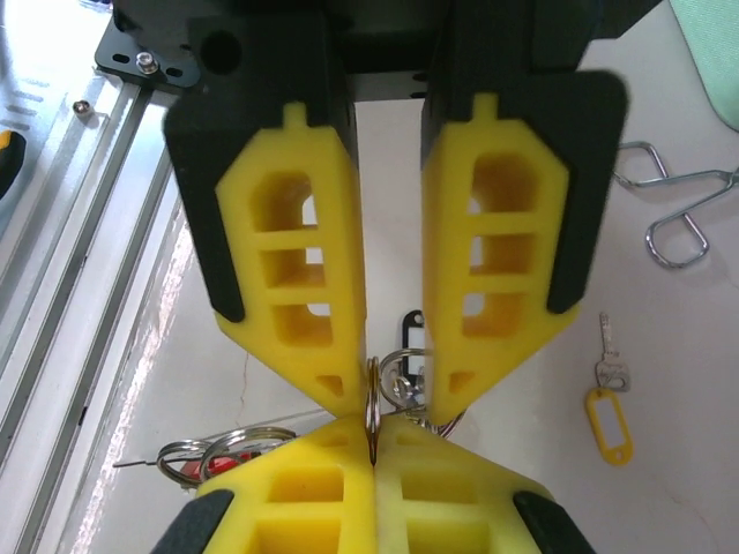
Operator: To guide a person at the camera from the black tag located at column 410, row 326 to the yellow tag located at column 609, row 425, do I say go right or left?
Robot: right
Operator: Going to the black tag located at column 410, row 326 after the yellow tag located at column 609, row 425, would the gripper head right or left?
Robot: left
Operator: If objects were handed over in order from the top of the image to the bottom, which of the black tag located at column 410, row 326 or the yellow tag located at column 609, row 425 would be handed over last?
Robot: the yellow tag
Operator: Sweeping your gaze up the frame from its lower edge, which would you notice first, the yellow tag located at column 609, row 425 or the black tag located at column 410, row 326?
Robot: the yellow tag
